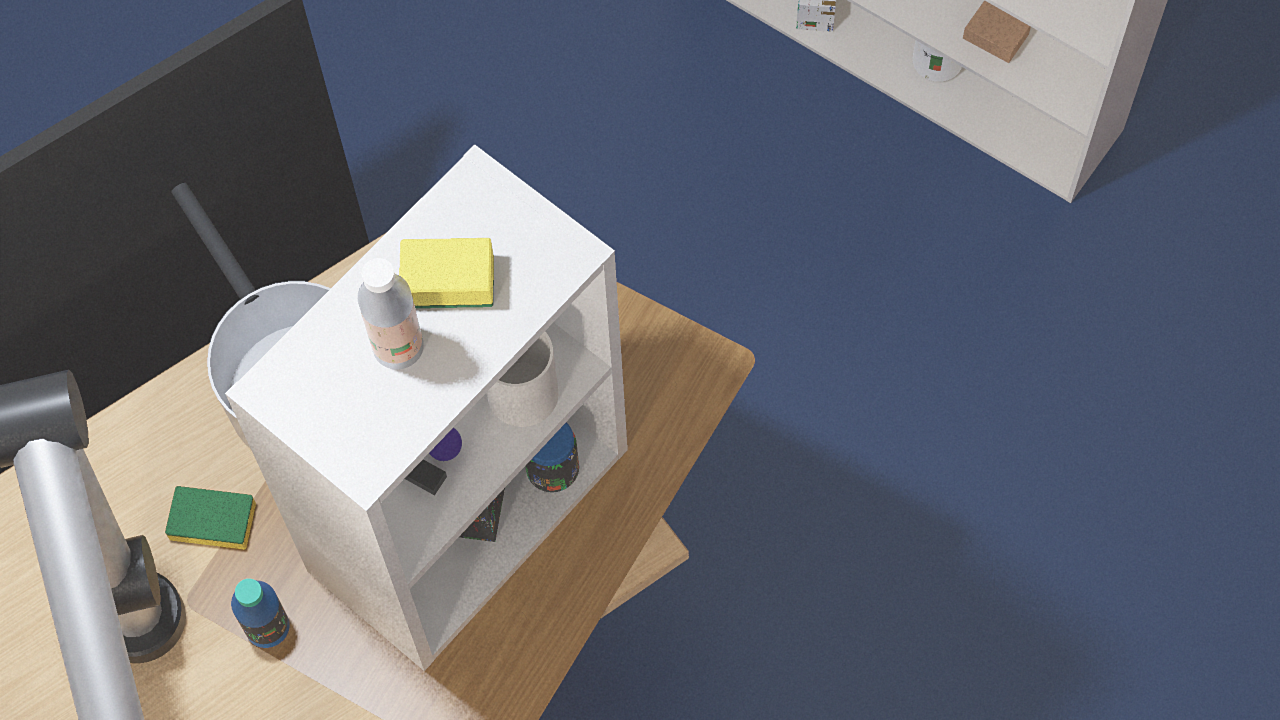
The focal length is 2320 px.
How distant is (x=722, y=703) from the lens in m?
3.495

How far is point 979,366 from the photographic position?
3.715 metres

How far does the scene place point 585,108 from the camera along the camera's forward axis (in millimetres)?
3925

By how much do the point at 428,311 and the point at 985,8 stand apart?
1.650 meters

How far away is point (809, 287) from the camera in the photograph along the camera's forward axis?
3778 mm

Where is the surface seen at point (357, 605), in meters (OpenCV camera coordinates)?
(-0.331, 0.288, 2.719)

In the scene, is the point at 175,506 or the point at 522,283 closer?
the point at 522,283

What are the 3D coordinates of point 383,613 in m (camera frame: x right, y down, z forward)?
(-0.291, 0.288, 2.631)

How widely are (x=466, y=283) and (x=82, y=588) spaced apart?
498mm

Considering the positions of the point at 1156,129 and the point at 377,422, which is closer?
the point at 377,422

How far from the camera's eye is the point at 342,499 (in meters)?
2.286

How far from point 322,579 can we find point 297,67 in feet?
2.405

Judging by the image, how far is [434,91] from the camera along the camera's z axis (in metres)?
3.944

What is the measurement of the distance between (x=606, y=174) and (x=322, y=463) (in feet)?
5.502

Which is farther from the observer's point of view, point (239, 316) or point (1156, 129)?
point (1156, 129)

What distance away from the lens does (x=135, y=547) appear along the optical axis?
2.607 m

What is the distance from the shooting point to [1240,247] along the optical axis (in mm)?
3793
